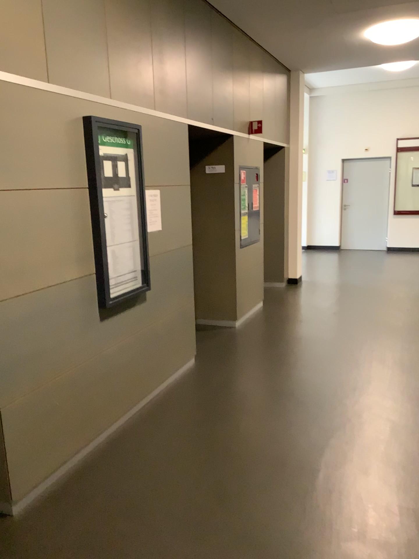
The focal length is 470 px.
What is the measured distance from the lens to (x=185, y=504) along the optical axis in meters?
2.36

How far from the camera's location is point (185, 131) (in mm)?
3879

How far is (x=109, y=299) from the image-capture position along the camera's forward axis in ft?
9.61

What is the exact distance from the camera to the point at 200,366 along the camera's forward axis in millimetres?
4121

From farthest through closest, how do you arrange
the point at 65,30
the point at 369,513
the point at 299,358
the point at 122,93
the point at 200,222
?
the point at 200,222 > the point at 299,358 > the point at 122,93 > the point at 65,30 > the point at 369,513

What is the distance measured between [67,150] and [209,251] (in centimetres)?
260

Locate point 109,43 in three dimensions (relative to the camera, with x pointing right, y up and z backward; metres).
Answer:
(-0.61, 1.40, -2.84)

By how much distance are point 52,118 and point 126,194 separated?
760mm

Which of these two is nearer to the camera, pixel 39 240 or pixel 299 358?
pixel 39 240

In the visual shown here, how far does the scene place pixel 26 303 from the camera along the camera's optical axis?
2.31 meters

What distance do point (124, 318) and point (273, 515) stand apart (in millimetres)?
1502

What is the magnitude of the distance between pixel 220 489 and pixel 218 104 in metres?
3.45

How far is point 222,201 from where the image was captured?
16.3ft

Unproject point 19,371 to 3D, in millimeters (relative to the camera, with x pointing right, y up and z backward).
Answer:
(-932, -482, -2295)

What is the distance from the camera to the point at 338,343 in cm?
458

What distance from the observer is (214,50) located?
14.4 feet

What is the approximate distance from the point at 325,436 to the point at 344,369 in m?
1.11

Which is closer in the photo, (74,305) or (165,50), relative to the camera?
(74,305)

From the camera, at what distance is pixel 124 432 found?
3.06 m

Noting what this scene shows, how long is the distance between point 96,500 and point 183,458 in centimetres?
56

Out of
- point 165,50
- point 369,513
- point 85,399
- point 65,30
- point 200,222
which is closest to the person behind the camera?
point 369,513

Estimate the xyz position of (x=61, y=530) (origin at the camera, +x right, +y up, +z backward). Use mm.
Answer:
(-697, -1216, -2201)

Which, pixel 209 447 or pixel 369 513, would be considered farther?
pixel 209 447
